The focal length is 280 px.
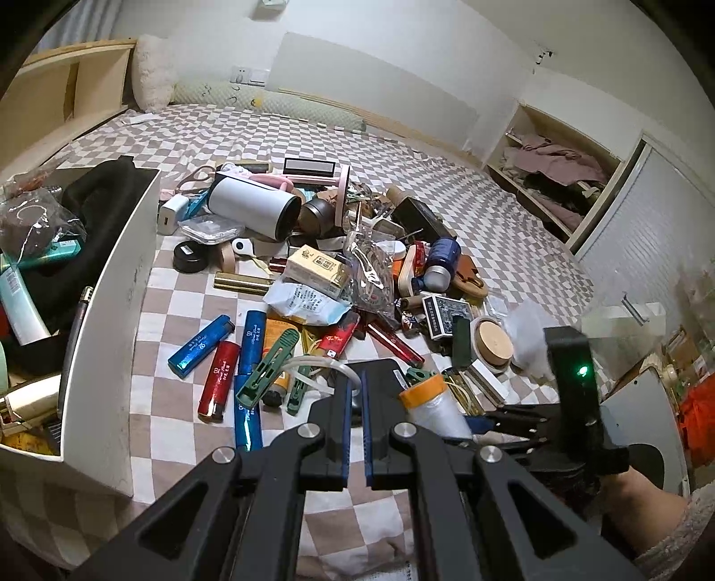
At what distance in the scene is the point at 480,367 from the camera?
31.8cm

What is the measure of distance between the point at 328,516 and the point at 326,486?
148 millimetres

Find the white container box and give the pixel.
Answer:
(107, 286)

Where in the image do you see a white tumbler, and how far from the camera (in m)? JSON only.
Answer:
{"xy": [254, 210], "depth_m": 0.321}

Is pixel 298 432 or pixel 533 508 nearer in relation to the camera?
pixel 533 508

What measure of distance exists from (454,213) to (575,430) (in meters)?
0.76

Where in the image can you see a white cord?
[313, 362]

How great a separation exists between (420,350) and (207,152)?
64.1cm

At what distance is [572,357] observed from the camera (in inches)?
4.85

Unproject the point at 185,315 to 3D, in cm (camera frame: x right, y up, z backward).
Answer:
(-17.7, -1.0, -24.9)

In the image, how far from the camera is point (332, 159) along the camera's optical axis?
0.71 m

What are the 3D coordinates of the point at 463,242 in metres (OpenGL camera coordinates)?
(0.272, 0.158, -0.634)

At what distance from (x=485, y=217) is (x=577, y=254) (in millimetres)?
659

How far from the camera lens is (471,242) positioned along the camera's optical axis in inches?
25.89

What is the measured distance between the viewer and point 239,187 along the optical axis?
320 millimetres

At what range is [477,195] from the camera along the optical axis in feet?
3.39

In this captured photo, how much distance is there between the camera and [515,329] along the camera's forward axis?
1.258ft

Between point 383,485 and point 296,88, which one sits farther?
point 296,88

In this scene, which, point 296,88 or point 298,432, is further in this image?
point 296,88

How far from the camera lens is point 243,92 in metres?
0.82
